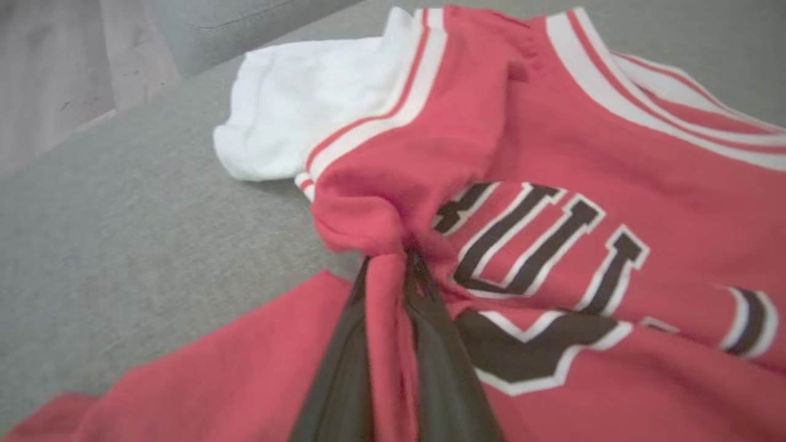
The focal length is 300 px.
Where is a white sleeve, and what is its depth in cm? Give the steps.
Position in the image: (312, 85)
Endpoints: (214, 131), (396, 76)
Apparent span = sqrt((396 - 214)^2 + (131 - 76)^2) = 190 px
Real span: about 8.5 cm
Distance from the camera = focal length * real span / apparent span = 300 * 8.5 / 190 = 13.4 cm
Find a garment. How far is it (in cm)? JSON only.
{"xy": [536, 157], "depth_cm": 11.7}
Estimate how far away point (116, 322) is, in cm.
11.0
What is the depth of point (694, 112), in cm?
11.9
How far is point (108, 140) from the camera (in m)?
0.17
